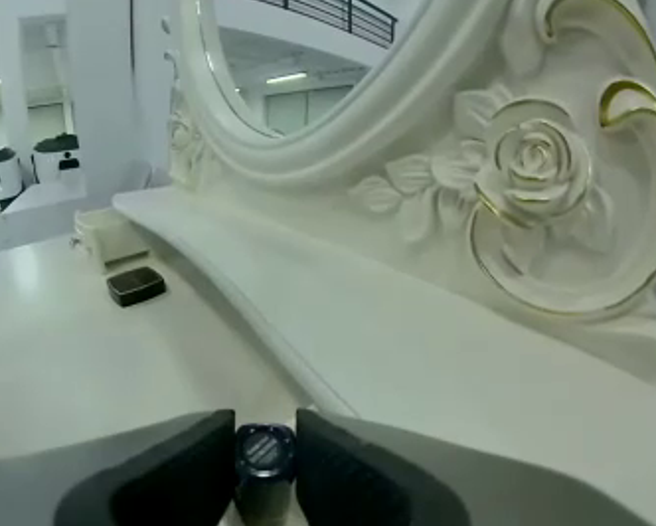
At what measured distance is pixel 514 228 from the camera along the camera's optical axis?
16.7cm

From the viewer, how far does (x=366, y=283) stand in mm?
225

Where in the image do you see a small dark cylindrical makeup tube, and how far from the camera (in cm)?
(263, 477), 9.2 cm

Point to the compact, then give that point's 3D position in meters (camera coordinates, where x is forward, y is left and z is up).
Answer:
(137,287), at (0.317, 0.233, -0.030)

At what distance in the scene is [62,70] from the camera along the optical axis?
93.00 inches

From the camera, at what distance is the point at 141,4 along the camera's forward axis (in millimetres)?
721

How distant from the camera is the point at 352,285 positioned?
0.722 feet

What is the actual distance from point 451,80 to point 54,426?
0.375m

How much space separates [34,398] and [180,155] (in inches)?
17.34

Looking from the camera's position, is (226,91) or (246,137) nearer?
(246,137)

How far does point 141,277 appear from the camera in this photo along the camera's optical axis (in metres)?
0.338

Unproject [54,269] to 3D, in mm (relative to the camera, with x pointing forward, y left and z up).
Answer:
(367, 451, -10)

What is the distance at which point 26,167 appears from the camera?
5.674 feet

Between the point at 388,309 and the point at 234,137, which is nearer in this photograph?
the point at 388,309

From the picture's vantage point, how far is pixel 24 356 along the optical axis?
200 mm

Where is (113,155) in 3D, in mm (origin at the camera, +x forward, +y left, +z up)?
(952, 833, 443)

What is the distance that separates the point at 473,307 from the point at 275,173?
219mm

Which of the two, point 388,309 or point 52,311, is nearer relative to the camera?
point 388,309

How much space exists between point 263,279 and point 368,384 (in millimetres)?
115
